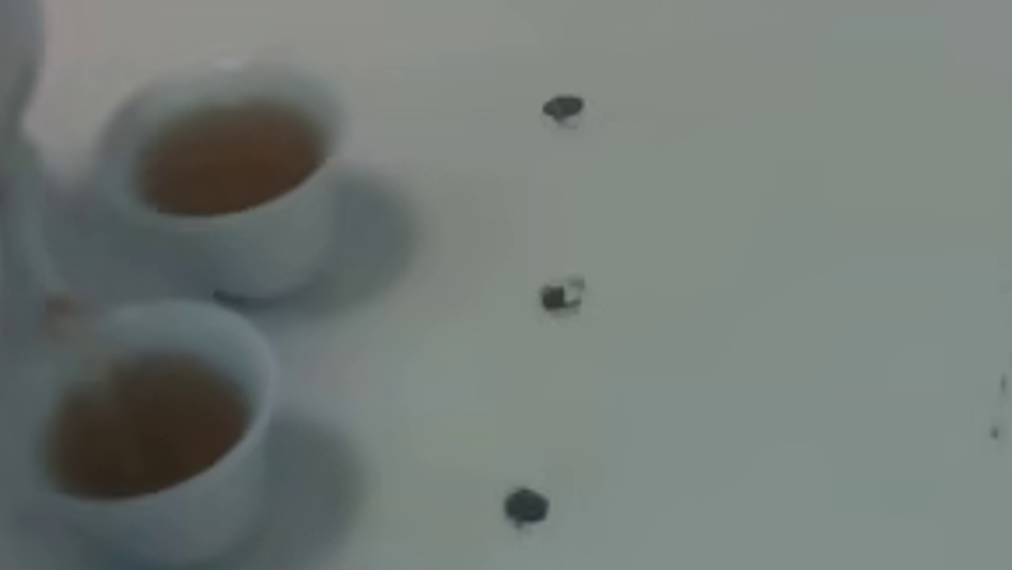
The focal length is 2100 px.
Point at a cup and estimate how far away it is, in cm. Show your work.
Pixel: (218, 155)
Opposite edges: (103, 180), (334, 180)
Size in pixels = 334 - 103 = 231 px
Physical size ≈ 5.3 cm
Distance from the camera = focal length × physical size / size in pixels = 2100 × 5.3 / 231 = 48.2 cm
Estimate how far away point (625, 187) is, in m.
0.549
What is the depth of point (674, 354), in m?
0.510
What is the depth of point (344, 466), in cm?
49.2
